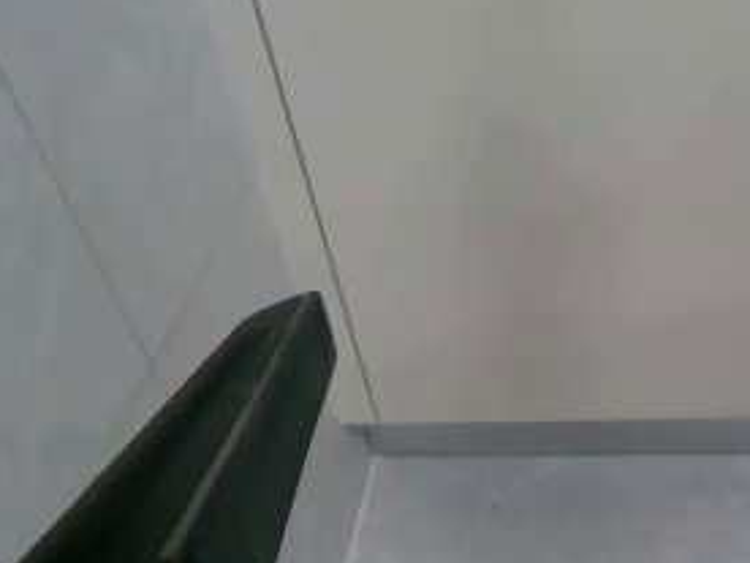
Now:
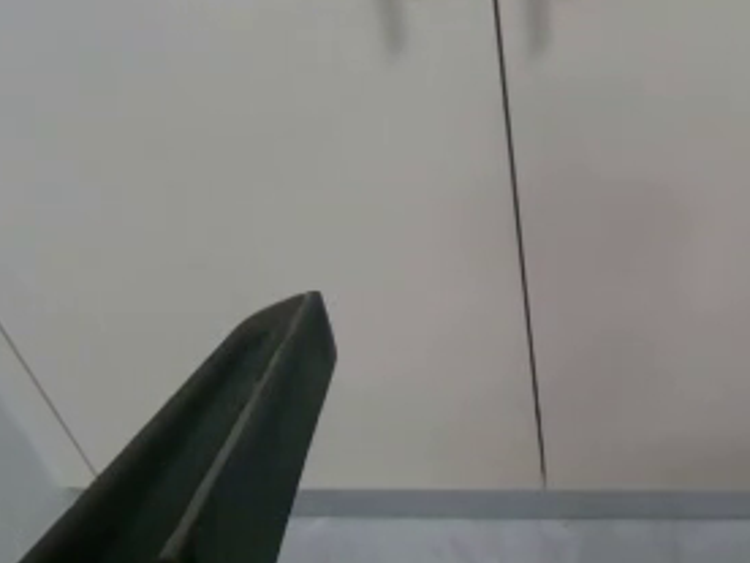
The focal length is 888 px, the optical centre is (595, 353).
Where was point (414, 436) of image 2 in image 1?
[691, 359]
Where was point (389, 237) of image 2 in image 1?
[724, 163]
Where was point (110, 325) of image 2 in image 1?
[441, 255]
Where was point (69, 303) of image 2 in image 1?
[410, 234]
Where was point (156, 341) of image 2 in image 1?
[479, 270]
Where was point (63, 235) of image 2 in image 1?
[426, 167]
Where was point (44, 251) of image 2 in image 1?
[402, 184]
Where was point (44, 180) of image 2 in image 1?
[425, 114]
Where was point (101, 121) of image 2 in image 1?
[496, 56]
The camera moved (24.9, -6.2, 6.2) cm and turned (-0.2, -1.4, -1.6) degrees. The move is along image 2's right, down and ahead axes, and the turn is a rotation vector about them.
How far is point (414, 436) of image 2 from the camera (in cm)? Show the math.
Same point in image 1: (691, 359)
Lens distortion: small
With the camera's turn undone = (691, 359) rotated by (0.2, 1.4, 1.6) degrees = (713, 359)
Disparity in x = 713 - 414 = 299 px
Pixels from centre = 713 - 595 = 118 px
Depth = (focal length · move right - pixels from centre · move ahead) / disparity = (888 · 24.9 - 118 · 6.2) / 299 = (22111.2 - 731.6) / 299 = 21379.6 / 299 = 71.5 cm
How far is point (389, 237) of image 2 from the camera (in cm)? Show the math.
Same point in image 1: (724, 163)
Lens distortion: small
With the camera's turn undone = (724, 163) rotated by (0.2, 1.4, 1.6) degrees = (752, 163)
Disparity in x = 752 - 389 = 363 px
Pixels from centre = 752 - 595 = 157 px
Depth = (focal length · move right - pixels from centre · move ahead) / disparity = (888 · 24.9 - 157 · 6.2) / 363 = (22111.2 - 973.4) / 363 = 21137.8 / 363 = 58.2 cm
